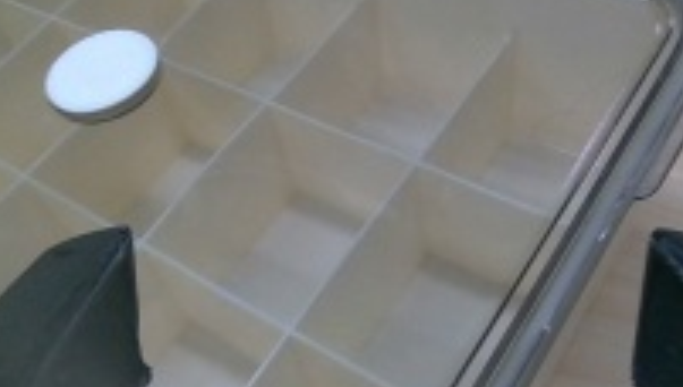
Q1. Estimate depth: point (446, 168). Use millimeters. Answer in a sentence.
A1. The estimated depth of point (446, 168) from the camera is 242 mm.

Q2. What's the as-the-crow-flies distance from point (395, 25) to point (477, 347)? Use millimeters. Answer in a sentence.
A2. A straight line from point (395, 25) to point (477, 347) would be 160 mm long.

Q3. How far is point (276, 49) from point (453, 280)? Use millimeters. Answer in a sentence.
A3. A string stretched from point (276, 49) to point (453, 280) would measure 136 mm.

Q4. Tell me how far into the scene point (276, 49) sits, measured from the camera. Use millimeters. Answer in a sentence.
A4. Point (276, 49) sits 322 mm from the camera.

Q5. Next: depth of point (654, 59) minus depth of point (477, 347). Use millimeters. Answer in a sentence.
A5. The front-to-back separation from point (477, 347) back to point (654, 59) is 42 mm.

